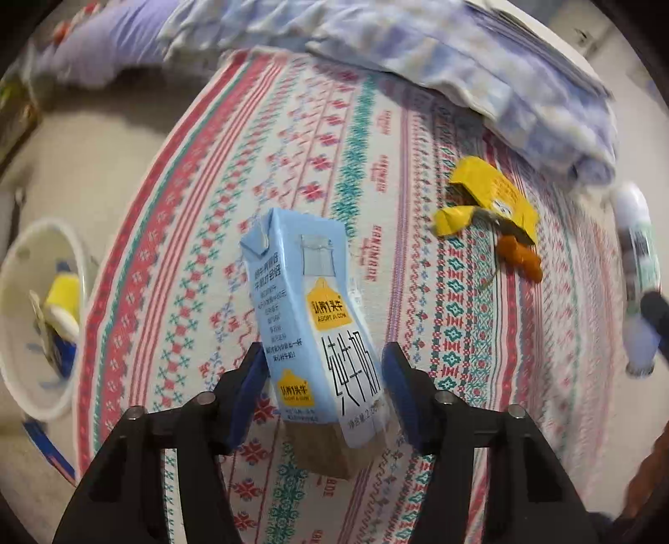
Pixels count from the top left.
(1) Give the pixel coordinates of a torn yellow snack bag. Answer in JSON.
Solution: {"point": [489, 193]}
